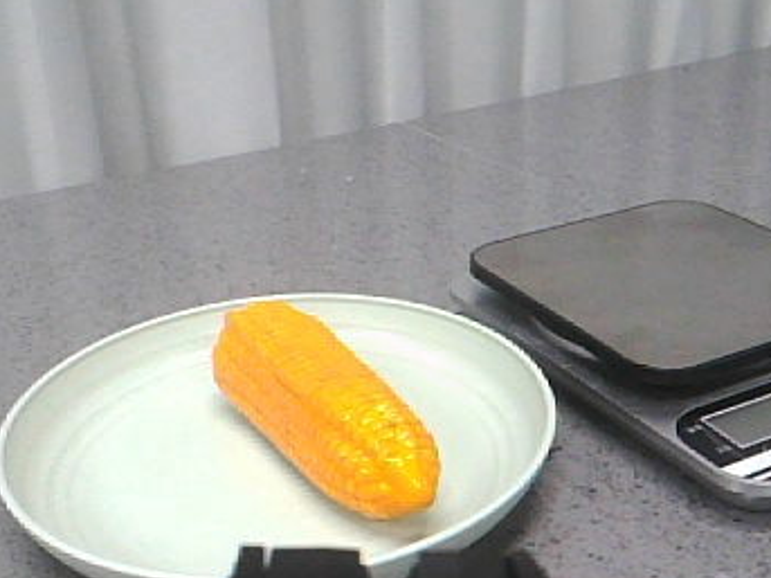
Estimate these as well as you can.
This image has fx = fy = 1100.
If the robot was trying to centre the plate seen at x=129, y=466, did its aim overshoot to the left? Answer: No.
If the camera had to face the plate seen at x=129, y=466 squarely, which way would it rotate, right or left? Answer: Left.
